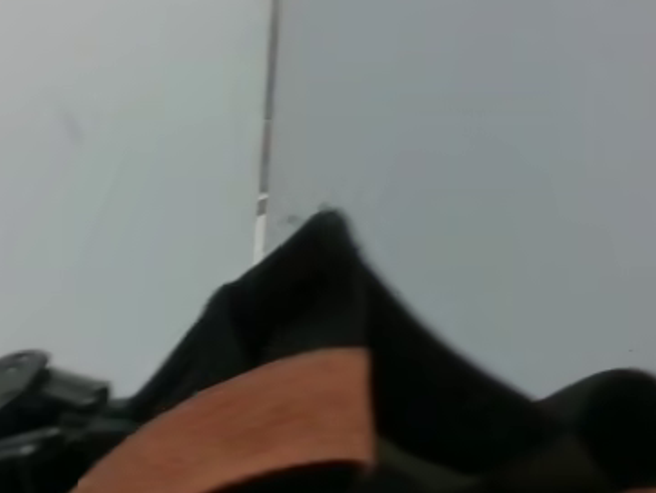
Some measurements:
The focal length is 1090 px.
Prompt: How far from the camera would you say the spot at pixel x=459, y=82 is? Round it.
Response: The spot at pixel x=459, y=82 sits 75 cm from the camera.

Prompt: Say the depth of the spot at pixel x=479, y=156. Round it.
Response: The spot at pixel x=479, y=156 has a depth from the camera of 74 cm.

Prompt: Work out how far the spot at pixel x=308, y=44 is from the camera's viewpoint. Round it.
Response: By my estimate, the spot at pixel x=308, y=44 is 85 cm from the camera.

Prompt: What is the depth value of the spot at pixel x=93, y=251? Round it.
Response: The camera sees the spot at pixel x=93, y=251 at a depth of 83 cm.

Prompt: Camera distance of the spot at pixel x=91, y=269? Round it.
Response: Measured from the camera, the spot at pixel x=91, y=269 is 83 cm away.

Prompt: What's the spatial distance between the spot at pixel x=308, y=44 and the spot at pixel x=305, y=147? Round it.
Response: The distance from the spot at pixel x=308, y=44 to the spot at pixel x=305, y=147 is 8 cm.

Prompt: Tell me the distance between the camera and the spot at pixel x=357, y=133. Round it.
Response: The spot at pixel x=357, y=133 lies at roughly 81 cm from the camera.

